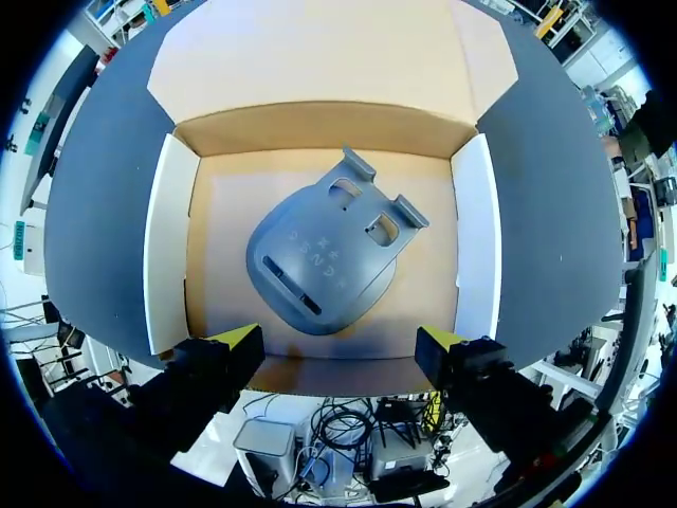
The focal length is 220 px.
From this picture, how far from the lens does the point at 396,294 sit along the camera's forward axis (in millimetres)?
129

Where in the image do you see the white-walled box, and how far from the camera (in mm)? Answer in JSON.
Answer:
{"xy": [169, 254], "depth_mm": 118}

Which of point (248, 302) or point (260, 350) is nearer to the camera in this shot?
point (260, 350)

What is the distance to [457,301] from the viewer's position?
0.420ft

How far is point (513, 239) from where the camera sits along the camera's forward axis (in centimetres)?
13.5

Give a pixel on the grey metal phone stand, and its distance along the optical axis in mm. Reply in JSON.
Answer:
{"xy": [327, 258], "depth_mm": 109}

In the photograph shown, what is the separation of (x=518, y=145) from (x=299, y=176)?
19.6cm

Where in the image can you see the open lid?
[316, 54]

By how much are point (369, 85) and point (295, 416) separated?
1.042 metres

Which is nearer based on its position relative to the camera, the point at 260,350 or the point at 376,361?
the point at 260,350

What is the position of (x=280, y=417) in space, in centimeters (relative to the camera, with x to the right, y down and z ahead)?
(-25.5, 72.8, 73.3)

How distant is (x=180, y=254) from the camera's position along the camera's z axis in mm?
127

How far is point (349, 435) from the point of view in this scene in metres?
0.710

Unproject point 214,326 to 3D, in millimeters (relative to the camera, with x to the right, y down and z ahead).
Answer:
(-85, 53, 127)

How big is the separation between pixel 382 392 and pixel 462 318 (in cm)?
7.3

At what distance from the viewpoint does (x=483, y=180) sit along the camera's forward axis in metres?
0.100

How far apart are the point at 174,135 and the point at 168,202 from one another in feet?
0.147

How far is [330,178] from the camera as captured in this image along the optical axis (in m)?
0.111

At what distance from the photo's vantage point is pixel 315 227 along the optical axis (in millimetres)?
110
